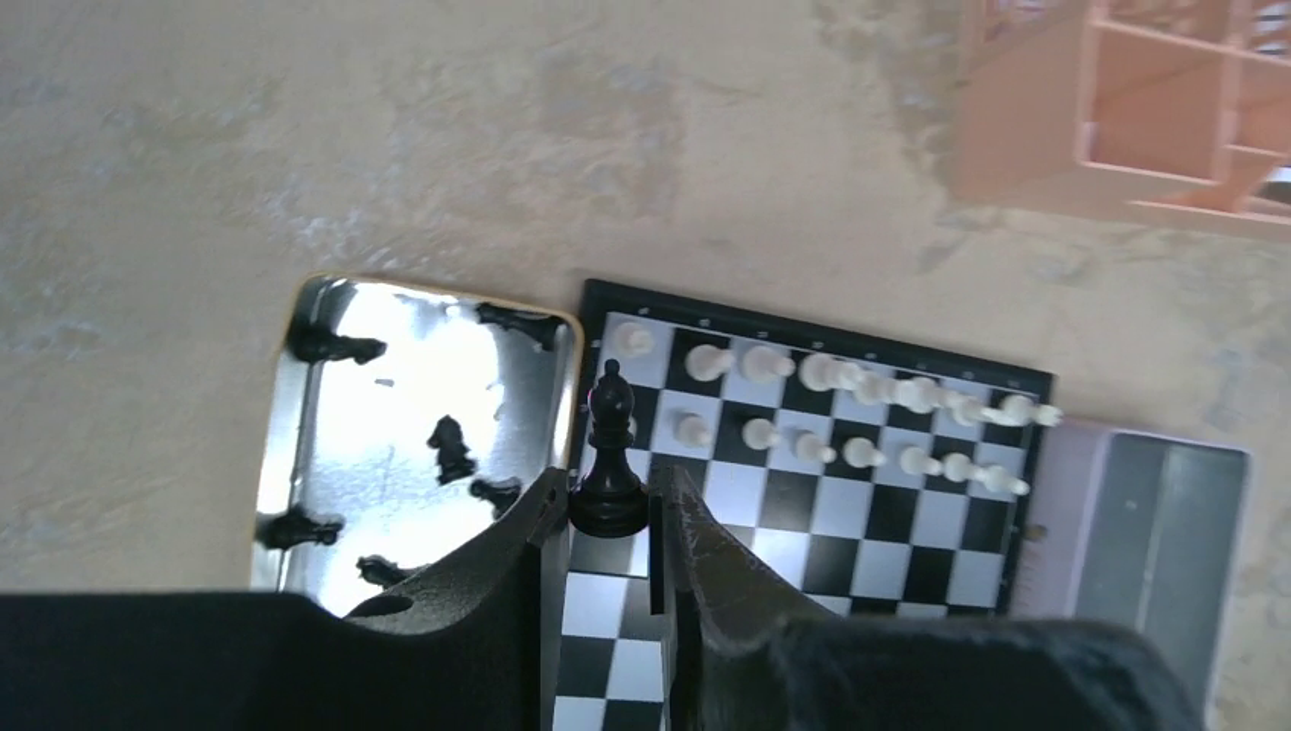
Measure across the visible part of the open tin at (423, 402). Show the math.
True size ≈ 13.4 cm
Edges: (399, 566), (440, 290)
Apparent size = √((440 - 399)² + (566 - 290)²) = 279 px
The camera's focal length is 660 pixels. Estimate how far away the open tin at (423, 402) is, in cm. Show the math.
Depth = focal length × true size / apparent size = 660 × 13.4 / 279 = 31.7 cm
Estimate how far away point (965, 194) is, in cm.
36.7
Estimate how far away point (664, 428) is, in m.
0.325
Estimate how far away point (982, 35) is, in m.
0.353
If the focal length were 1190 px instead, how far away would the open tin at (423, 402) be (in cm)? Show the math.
Depth = focal length × true size / apparent size = 1190 × 13.4 / 279 = 57.2 cm
